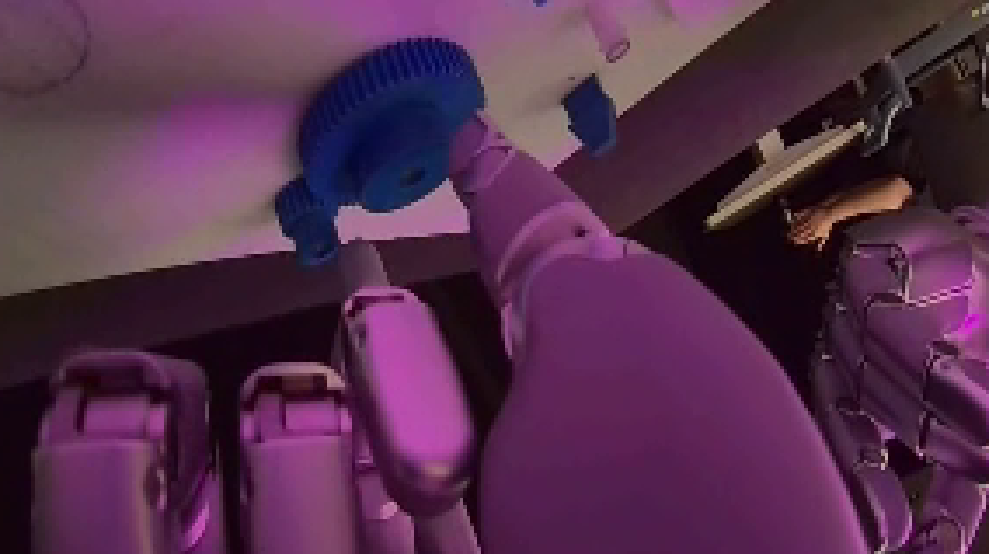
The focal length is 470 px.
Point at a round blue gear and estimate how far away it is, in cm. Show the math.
Position in the image: (381, 134)
Opposite edges: (322, 196), (465, 53)
Size in the image = √((465 − 322)² + (196 − 53)²) = 202 px
Actual size ≈ 5.6 cm
Distance from the camera = focal length × actual size ÷ size in the image = 470 × 5.6 ÷ 202 = 13.0 cm
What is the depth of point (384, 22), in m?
0.107
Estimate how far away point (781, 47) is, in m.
0.256
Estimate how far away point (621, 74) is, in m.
0.200
